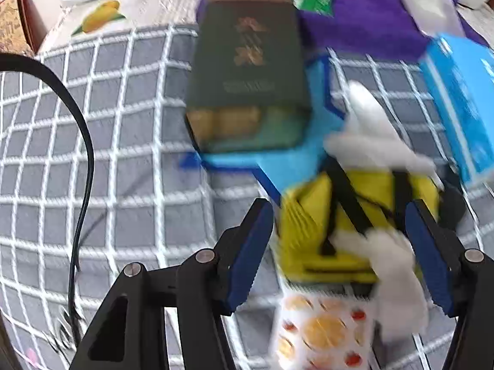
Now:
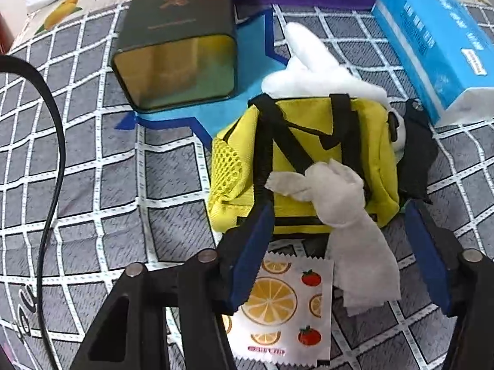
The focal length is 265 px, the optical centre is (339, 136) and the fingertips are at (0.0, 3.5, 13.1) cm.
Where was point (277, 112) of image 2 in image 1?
[346, 181]
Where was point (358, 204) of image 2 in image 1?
[408, 264]
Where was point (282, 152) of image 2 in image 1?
[347, 215]
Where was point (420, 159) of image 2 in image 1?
[450, 216]
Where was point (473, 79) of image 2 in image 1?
out of view
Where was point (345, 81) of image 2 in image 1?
[402, 153]
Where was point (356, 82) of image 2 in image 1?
[410, 155]
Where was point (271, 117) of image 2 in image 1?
[341, 186]
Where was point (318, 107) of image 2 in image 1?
[381, 180]
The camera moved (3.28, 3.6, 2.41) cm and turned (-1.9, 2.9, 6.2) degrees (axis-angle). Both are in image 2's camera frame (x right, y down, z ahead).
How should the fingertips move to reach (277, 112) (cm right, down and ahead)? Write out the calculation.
Same point in image 1: (346, 181)
Lens distortion: small
With the camera's turn undone = (346, 181) rotated by (1.9, -2.9, -6.2) degrees = (337, 172)
Disparity in x = 337 - 277 = 60 px
Pixels from centre = 337 - 339 = -2 px
Depth = (focal length * move right - pixels from centre * move ahead) / disparity = (265 * 3.28 - (-2) * 2.41) / 60 = (869.2 - (-4.82)) / 60 = 874.02 / 60 = 14.6 cm
Right of the camera = (x - centre x) * depth / focal length = (277 - 339) * 14.6 / 265 = -3.4 cm
Down from the camera = (y - centre y) * depth / focal length = (112 - 136) * 14.6 / 265 = -1.3 cm
From the fingertips = (right, down, depth) - fingertips = (-3.4, -1.3, 14.6) - (0.0, 3.5, 13.1) = (-3.4, -4.8, 1.5) cm
If I closed now, would that point be between the fingertips? no
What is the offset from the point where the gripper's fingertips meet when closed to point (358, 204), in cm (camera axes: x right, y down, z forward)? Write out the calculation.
Same point in image 1: (408, 264)
Lens distortion: too large to triangulate
Depth by eye: about 11.8 cm
Right of the camera = (x - centre x) * depth / focal length = (358 - 339) * 11.8 / 265 = 0.8 cm
Down from the camera = (y - centre y) * depth / focal length = (204 - 136) * 11.8 / 265 = 3.0 cm
From the fingertips = (right, down, depth) - fingertips = (0.8, 3.0, 11.8) - (0.0, 3.5, 13.1) = (0.8, -0.5, -1.3) cm
If I closed now, would that point be between the fingertips? yes
